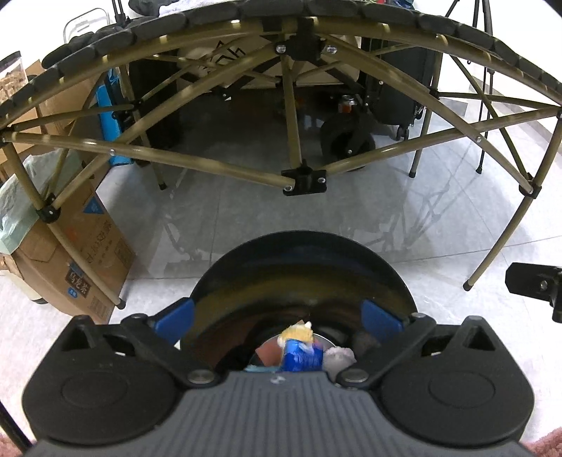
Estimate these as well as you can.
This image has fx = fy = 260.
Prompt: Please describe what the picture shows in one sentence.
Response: A black two-fingered gripper with blue parts is positioned over a round black container holding a few discarded-looking items, on a grey tiled floor in front of a folding-frame bed or table with objects stored beneath and around it.

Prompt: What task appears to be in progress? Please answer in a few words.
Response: Placing or picking up trash in a bin

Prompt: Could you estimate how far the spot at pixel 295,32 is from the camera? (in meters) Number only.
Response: 0.161

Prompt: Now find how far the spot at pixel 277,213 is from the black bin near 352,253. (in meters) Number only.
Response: 0.436

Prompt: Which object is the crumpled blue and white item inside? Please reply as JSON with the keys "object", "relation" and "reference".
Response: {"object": "crumpled blue and white item", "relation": "in", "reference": "round black container"}

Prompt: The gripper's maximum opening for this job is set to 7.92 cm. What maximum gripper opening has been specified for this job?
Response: The specified maximum gripper opening is 7.92 cm.

